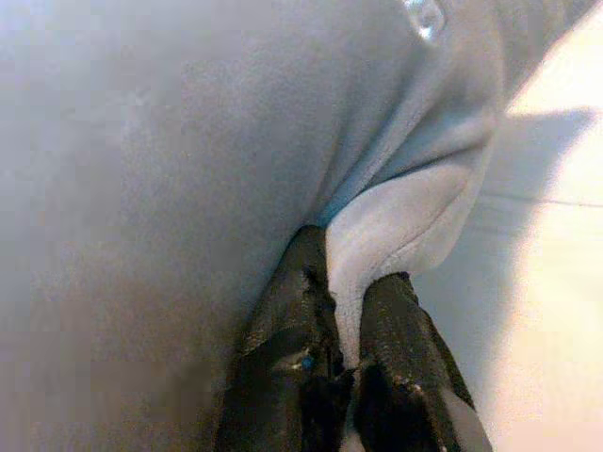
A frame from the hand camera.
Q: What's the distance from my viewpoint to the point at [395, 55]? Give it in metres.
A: 0.084 m
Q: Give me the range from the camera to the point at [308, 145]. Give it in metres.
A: 0.080 m
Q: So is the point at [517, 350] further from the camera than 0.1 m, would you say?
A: Yes
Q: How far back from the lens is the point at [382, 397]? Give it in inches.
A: 2.4 in
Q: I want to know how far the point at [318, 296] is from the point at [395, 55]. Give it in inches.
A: 2.2 in
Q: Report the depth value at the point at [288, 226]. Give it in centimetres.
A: 8.1 cm
